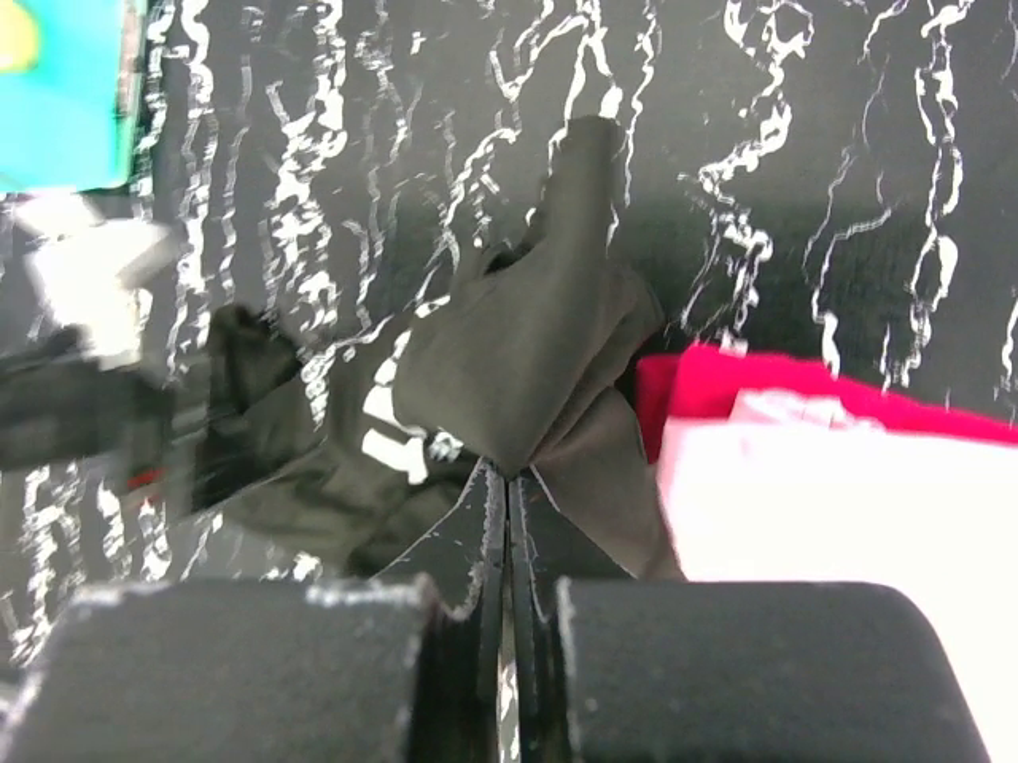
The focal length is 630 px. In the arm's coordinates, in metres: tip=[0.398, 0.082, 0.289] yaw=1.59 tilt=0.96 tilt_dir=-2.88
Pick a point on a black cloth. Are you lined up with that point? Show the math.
Black cloth: at (500, 369)
Going straight down, the gripper lands at: (641, 439)
Error right in the picture ~ -0.004 m
Error up in the picture ~ 0.024 m
Picture right, in the arm's axes = (cos(yaw), sin(yaw)) = (cos(1.59), sin(1.59)) = (-0.019, 1.000)
Picture up, in the arm's axes = (-sin(yaw), cos(yaw)) = (-1.000, -0.019)
Move = error right * picture right + error up * picture up = -0.004 * (-0.019, 1.000) + 0.024 * (-1.000, -0.019) = (-0.024, -0.004) m
Goal = tip + move = (0.398, 0.082) + (-0.024, -0.004) = (0.374, 0.078) m
Length of the move = sqrt((-0.024)**2 + (-0.004)**2) = 0.024 m
Lined up (within 0.02 m)? 0.024 >= 0.02, so no
